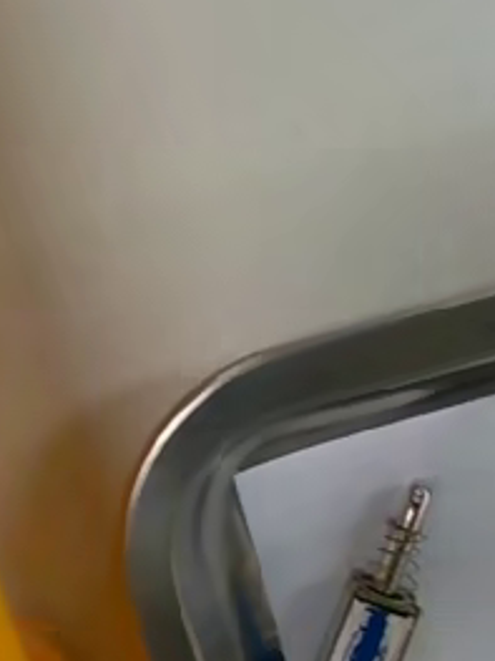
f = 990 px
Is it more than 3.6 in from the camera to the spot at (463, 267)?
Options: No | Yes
Yes
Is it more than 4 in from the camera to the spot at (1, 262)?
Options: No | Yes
Yes
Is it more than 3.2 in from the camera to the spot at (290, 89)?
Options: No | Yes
Yes
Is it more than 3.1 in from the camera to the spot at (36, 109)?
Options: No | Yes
Yes
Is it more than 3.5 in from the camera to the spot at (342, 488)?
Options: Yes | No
Yes
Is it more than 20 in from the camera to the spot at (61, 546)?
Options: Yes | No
No
